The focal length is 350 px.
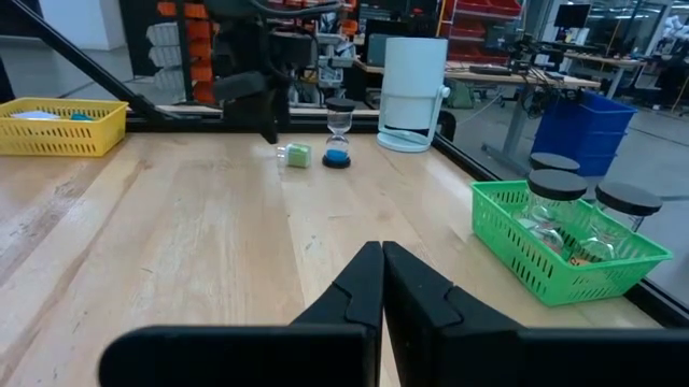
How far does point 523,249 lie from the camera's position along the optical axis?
1.056 ft

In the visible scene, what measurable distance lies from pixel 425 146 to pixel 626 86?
540.7 centimetres

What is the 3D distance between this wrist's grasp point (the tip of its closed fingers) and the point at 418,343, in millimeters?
43

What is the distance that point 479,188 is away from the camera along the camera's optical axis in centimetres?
39.6

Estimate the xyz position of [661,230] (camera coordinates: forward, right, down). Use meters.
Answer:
(2.016, 1.828, 0.205)

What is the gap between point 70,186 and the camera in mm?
426

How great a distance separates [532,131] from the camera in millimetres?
3253

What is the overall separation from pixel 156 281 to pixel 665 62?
5822 millimetres

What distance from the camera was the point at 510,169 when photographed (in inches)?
105.75

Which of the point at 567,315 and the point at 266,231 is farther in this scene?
the point at 266,231

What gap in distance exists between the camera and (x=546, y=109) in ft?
9.15

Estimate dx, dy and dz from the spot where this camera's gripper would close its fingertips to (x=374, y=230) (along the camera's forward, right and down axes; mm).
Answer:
(286, 20, 21)

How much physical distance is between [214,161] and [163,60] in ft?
7.53

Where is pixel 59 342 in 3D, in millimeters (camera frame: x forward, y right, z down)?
(238, -198, 101)

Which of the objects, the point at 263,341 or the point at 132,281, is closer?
the point at 263,341

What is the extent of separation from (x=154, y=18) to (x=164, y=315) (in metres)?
3.92

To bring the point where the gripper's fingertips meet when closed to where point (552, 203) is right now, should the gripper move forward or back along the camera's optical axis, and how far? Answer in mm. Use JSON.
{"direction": "forward", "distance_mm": 193}

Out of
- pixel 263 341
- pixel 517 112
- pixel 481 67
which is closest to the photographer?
pixel 263 341

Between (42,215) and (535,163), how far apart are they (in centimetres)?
51.3

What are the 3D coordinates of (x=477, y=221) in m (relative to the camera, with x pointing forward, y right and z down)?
(0.392, 0.146, 0.030)

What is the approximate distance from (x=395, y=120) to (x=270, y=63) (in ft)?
0.87

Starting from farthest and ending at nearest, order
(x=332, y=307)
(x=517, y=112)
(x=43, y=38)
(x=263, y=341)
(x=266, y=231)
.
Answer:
(x=517, y=112) → (x=43, y=38) → (x=266, y=231) → (x=332, y=307) → (x=263, y=341)

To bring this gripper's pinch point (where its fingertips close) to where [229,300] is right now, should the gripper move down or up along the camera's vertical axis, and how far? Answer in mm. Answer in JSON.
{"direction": "down", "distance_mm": 68}

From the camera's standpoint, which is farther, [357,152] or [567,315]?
[357,152]

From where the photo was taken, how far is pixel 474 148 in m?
2.94

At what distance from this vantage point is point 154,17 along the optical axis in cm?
330.5

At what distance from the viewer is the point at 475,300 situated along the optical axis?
0.07 meters
